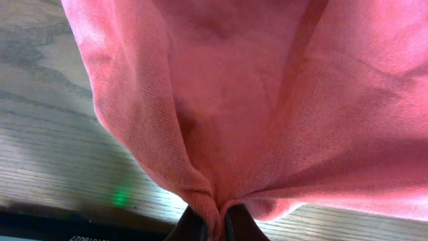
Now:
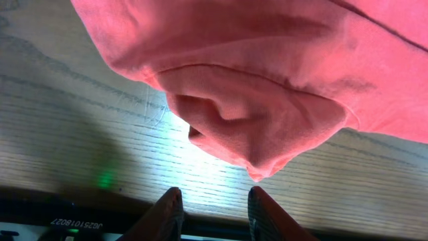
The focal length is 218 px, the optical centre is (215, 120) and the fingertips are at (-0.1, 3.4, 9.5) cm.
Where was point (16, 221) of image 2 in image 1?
[37, 238]
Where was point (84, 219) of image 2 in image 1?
[100, 237]
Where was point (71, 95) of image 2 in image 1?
[93, 118]
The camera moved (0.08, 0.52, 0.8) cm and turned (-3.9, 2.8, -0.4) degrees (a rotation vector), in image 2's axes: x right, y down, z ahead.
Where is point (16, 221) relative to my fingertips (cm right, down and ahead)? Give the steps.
Match in image 1: (37, 238)
Lens distortion: small
Corrected for the turn = (37, 238) rotated by (3.9, -2.8, 0.4) degrees = (24, 223)
Shift in x = 24 - 16 = 8 px, too small to triangulate
Depth by eye ~ 19.6 cm
Right of the camera ~ -18.1 cm
Down from the camera ~ 9.2 cm
Offset = (right, down, depth) - fingertips = (-18.1, 9.2, 19.6) - (-0.1, 3.4, 9.5) = (-18.0, 5.8, 10.1) cm
Between the fingers? no
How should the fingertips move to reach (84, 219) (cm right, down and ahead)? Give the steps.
Match in image 1: (100, 237)
Lens distortion: small
Corrected for the turn = (100, 237) rotated by (3.9, -2.8, 0.4) degrees = (89, 221)
Shift in x = 89 - 84 = 5 px, too small to triangulate
Depth by eye ~ 20.9 cm
Right of the camera ~ -12.8 cm
Down from the camera ~ 9.6 cm
Offset = (right, down, depth) - fingertips = (-12.8, 9.6, 20.9) - (-0.1, 3.4, 9.5) = (-12.7, 6.2, 11.4) cm
Between the fingers? no
